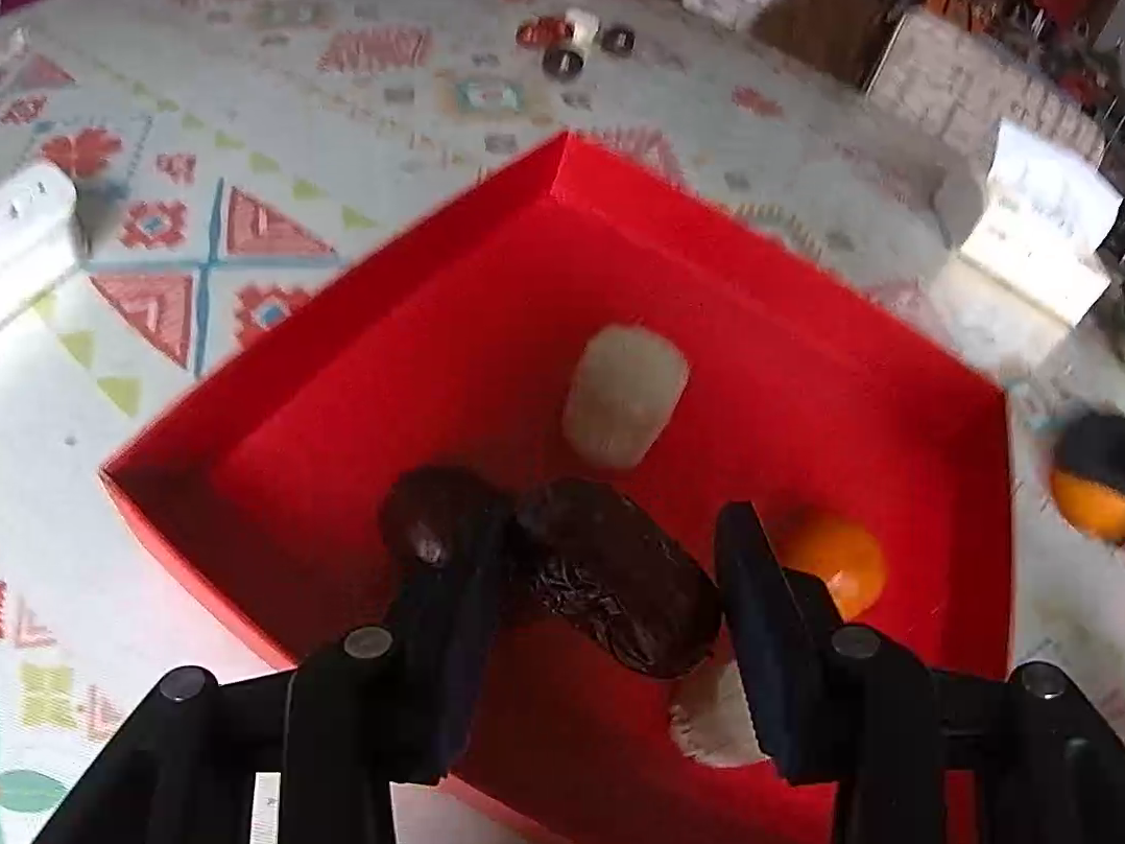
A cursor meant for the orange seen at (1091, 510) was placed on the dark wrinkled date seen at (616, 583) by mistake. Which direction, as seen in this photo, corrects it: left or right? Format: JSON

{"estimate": "right"}

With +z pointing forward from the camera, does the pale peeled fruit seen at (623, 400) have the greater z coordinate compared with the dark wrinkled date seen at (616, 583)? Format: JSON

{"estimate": "yes"}

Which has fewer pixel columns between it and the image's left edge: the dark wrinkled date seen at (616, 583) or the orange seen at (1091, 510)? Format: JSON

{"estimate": "the dark wrinkled date"}

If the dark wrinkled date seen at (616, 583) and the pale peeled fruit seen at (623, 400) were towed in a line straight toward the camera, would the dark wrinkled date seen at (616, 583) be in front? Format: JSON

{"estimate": "yes"}

